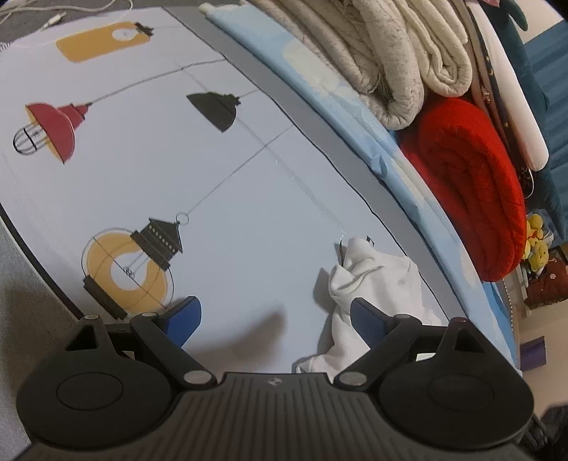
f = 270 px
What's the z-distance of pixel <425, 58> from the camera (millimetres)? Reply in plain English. 408 mm or so.
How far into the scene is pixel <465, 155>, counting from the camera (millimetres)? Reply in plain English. 461 mm, roughly.
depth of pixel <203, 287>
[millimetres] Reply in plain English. Maybe 176 mm.
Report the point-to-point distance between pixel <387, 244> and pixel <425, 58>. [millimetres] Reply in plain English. Looks like 439 mm.
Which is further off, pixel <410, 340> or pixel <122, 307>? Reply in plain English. Pixel <122, 307> is deeper.
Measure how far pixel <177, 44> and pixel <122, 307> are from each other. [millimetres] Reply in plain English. Roughly 310 mm.
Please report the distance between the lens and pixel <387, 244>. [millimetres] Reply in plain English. Roughly 352 mm.
